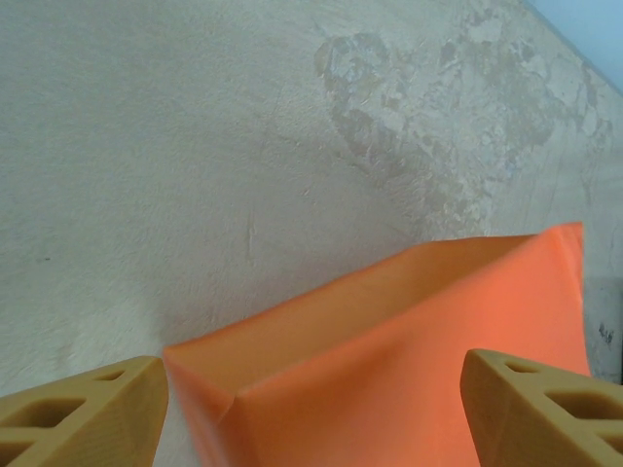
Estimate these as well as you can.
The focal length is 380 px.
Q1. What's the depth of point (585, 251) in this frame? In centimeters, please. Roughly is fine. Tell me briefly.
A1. The distance between the lens and point (585, 251) is 34 cm.

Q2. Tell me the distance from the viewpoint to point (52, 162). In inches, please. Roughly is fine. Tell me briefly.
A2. The camera sees point (52, 162) at a depth of 5 in.

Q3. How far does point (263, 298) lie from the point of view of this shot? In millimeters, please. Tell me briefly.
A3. The range from the camera to point (263, 298) is 163 mm.

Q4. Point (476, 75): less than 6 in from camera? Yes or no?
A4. no

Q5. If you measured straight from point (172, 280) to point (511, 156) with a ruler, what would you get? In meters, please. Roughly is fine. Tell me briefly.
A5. Measured point to point, point (172, 280) and point (511, 156) are 0.26 m apart.

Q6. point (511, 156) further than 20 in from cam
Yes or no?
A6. no

